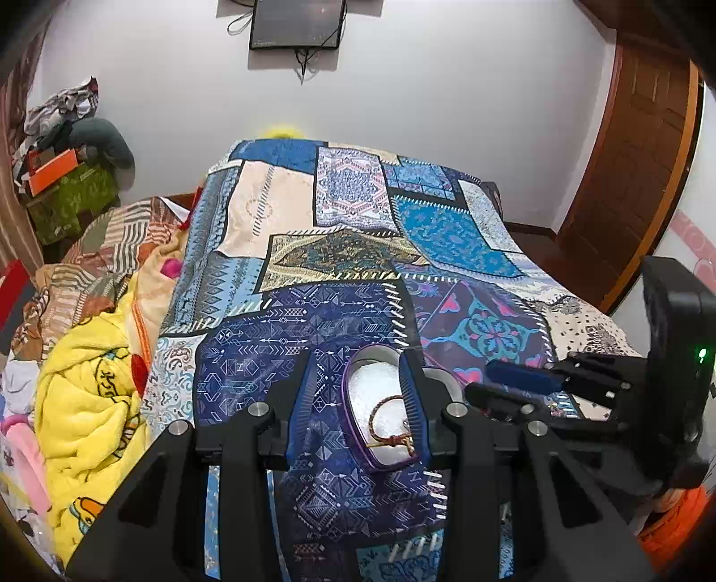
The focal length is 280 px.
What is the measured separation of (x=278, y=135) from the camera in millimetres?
1166

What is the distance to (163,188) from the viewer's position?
1.174 meters

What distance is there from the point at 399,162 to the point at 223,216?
509 mm

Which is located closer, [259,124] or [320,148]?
[320,148]

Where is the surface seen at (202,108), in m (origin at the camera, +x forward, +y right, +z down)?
(0.960, -0.759, -0.876)

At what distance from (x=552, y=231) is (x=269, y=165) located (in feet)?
7.456

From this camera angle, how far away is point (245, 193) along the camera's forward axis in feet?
1.565

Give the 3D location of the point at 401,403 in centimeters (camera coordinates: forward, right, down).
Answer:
(19.9, 3.3, 8.9)

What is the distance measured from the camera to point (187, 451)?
0.178 feet

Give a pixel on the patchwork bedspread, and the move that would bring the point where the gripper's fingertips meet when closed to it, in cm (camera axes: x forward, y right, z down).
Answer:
[354,215], offset (40.5, -1.0, -18.1)

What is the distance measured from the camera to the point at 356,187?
0.604 m

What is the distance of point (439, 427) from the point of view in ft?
0.234

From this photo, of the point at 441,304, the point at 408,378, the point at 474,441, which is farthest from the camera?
the point at 441,304

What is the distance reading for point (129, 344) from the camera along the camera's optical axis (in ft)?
0.879

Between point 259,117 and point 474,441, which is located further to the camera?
point 259,117

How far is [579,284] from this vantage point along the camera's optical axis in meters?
1.536

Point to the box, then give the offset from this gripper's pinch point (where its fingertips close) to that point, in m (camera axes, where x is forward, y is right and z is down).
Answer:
(349, 403), offset (0.053, -0.006, 0.047)

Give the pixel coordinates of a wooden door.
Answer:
(640,188)

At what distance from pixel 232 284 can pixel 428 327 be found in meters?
0.232

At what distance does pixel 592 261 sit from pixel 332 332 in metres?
2.103
